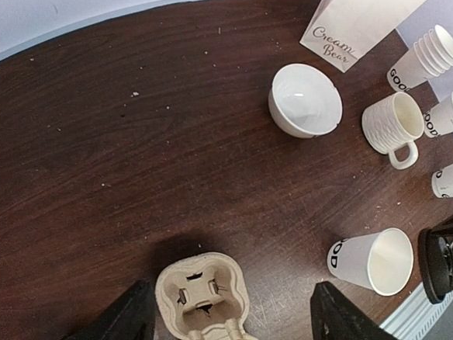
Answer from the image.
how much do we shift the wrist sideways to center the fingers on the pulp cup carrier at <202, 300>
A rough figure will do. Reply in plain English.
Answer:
Something like 0.04 m to the left.
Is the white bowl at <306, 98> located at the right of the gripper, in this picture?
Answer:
Yep
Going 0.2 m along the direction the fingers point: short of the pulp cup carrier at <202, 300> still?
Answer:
Nope
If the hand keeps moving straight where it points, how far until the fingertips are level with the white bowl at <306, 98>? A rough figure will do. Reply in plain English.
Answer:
Close to 0.35 m.
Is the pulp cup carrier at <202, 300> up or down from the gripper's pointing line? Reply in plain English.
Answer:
It's down.
